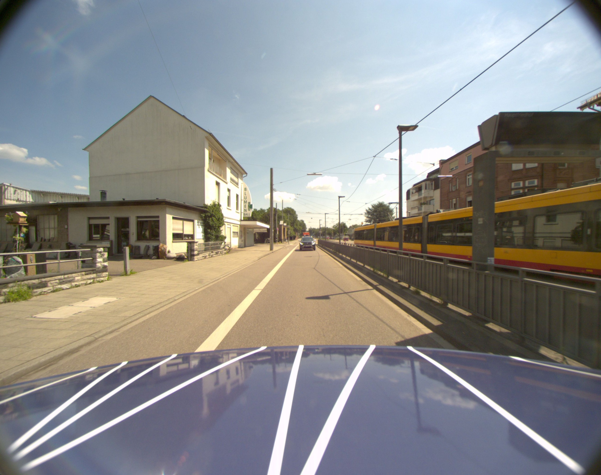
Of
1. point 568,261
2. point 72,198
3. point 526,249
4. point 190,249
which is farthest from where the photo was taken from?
point 72,198

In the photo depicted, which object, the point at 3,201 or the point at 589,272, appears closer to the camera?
the point at 589,272

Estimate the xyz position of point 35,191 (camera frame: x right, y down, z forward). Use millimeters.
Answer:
(-32768, -5940, 25963)

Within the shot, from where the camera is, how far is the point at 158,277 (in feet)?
27.4

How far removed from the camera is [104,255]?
21.8 ft

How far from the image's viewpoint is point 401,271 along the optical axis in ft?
19.4

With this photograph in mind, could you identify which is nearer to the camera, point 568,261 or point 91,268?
point 91,268

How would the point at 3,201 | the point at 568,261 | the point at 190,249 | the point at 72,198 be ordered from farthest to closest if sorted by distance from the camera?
1. the point at 72,198
2. the point at 3,201
3. the point at 190,249
4. the point at 568,261

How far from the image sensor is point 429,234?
15.1 m

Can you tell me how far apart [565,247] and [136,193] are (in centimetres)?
2714

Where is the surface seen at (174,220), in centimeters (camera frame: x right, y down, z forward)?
(-820, -123, 1362)

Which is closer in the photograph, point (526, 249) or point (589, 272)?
point (589, 272)

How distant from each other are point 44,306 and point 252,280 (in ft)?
17.1

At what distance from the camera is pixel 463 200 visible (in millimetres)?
31623

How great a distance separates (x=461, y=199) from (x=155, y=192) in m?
39.4

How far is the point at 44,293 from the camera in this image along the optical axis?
5.15 m

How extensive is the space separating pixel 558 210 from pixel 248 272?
39.9 ft

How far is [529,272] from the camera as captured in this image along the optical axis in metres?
8.25

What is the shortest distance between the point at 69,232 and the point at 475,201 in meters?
20.5

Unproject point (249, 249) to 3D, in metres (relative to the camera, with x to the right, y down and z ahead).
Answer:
(-6.40, 1.16, 25.72)

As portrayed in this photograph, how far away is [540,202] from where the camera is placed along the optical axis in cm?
790

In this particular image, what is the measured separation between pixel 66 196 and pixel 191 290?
116ft

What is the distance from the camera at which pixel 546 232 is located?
978 centimetres
